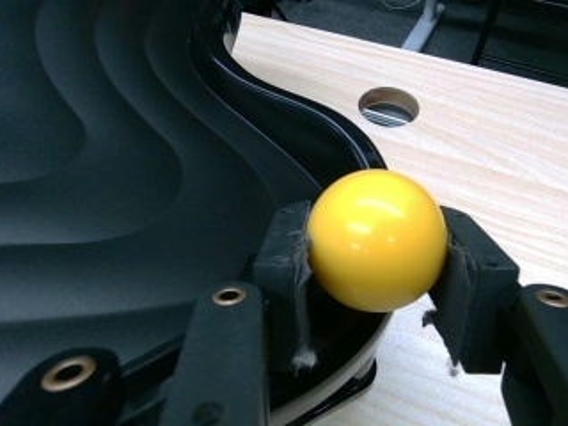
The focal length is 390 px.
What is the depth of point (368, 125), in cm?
30.3
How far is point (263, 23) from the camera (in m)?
0.39
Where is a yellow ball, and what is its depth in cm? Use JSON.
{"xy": [375, 226], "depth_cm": 8.1}
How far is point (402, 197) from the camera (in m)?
0.08
